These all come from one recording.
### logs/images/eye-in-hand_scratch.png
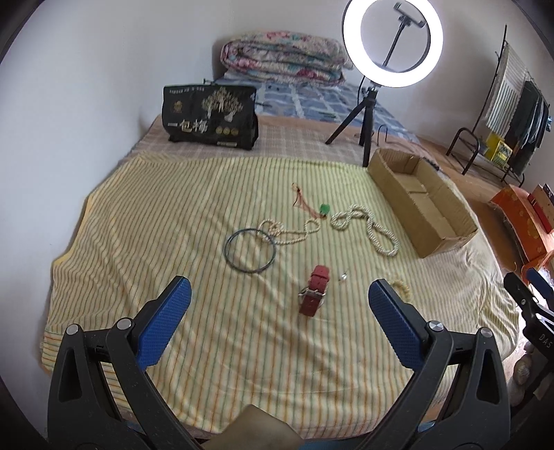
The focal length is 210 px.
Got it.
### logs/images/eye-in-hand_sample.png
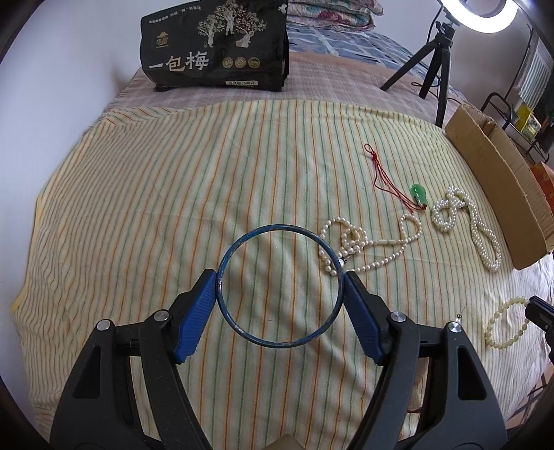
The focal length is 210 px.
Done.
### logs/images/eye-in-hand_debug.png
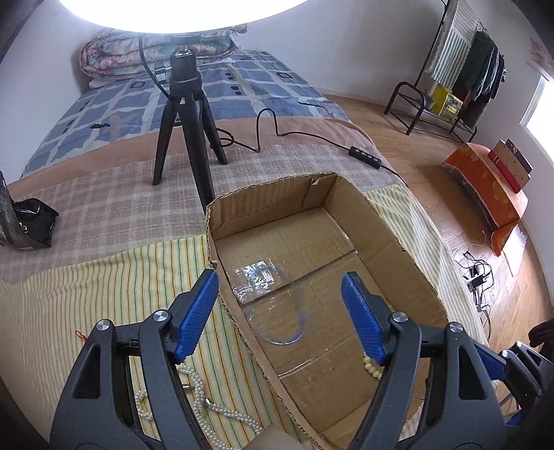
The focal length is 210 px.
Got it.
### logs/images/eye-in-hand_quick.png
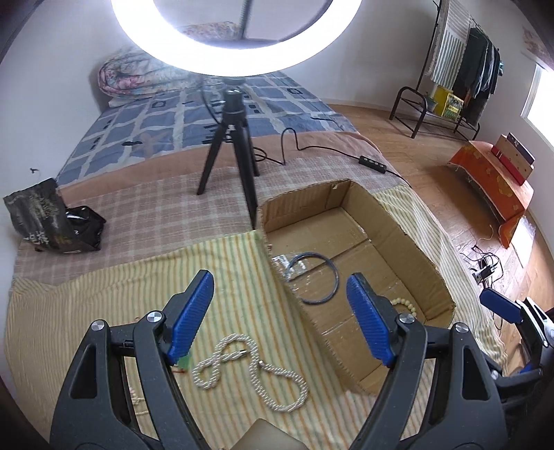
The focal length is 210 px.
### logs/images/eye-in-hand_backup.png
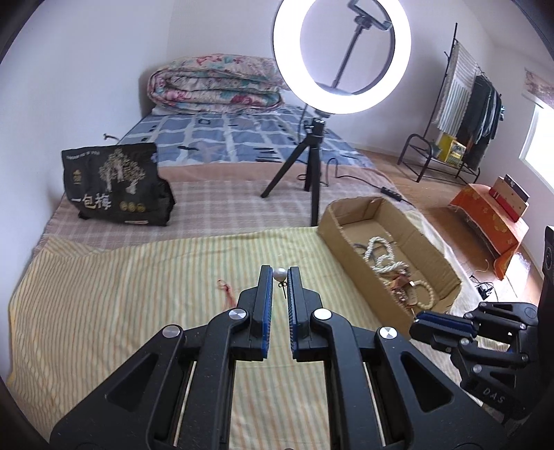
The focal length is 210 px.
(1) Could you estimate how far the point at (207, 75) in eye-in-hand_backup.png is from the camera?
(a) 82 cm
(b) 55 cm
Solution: a
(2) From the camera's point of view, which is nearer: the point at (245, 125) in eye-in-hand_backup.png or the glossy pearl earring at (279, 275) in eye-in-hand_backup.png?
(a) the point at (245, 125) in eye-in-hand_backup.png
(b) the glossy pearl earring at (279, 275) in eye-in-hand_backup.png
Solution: b
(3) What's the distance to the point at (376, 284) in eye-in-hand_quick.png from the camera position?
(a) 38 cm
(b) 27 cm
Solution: b
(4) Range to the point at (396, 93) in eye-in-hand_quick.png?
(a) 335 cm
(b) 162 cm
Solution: b
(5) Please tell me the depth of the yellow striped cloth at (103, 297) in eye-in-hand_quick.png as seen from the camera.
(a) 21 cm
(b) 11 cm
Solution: a
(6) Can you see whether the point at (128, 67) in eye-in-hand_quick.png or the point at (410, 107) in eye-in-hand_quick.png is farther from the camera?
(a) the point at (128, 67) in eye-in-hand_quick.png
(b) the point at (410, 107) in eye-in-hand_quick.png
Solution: b
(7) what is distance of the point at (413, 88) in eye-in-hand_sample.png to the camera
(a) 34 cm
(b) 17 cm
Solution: a
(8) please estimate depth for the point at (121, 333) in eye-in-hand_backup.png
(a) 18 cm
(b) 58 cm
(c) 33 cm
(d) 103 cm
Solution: a
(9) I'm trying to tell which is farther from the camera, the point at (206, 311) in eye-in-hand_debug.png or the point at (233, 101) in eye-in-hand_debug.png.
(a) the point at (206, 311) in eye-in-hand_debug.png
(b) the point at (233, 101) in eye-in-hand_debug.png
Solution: b
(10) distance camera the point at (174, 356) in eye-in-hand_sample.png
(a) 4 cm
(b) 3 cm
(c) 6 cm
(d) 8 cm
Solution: c
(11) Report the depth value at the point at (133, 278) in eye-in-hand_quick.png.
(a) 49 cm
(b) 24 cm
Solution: b
